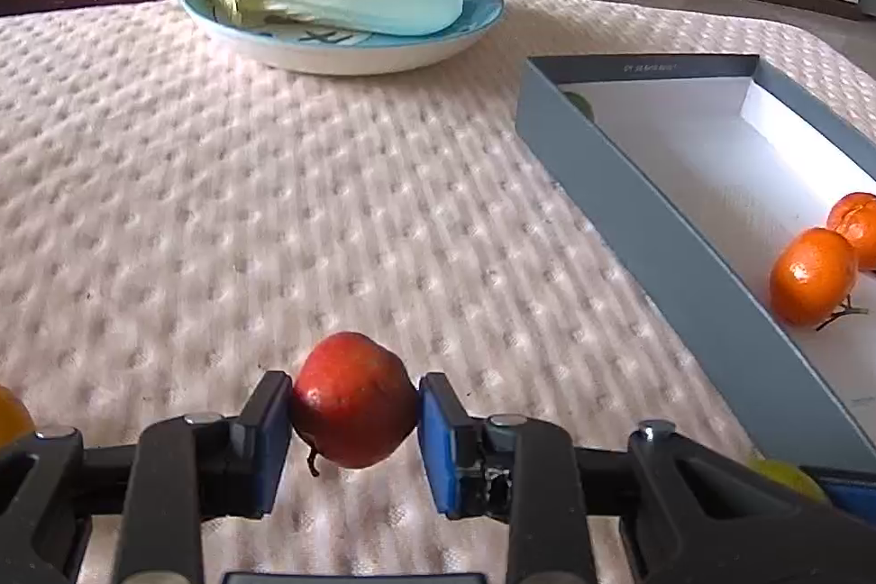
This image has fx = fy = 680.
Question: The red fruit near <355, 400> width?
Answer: 27 millimetres

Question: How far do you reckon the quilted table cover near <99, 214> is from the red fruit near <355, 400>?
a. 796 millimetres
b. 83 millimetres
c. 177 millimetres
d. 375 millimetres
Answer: c.

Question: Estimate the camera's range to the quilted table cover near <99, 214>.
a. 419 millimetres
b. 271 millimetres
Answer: b.

